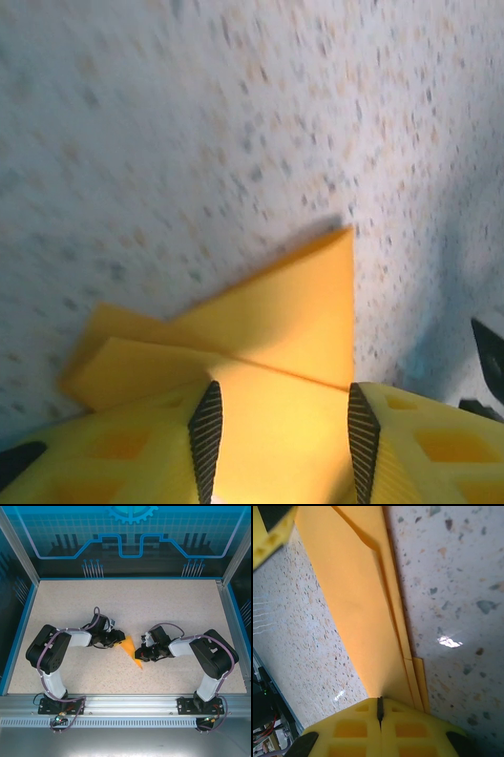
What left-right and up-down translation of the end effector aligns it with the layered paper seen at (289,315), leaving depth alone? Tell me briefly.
About 0.1 cm to the right and 0.8 cm up.

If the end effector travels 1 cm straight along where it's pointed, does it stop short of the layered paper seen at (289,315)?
Yes

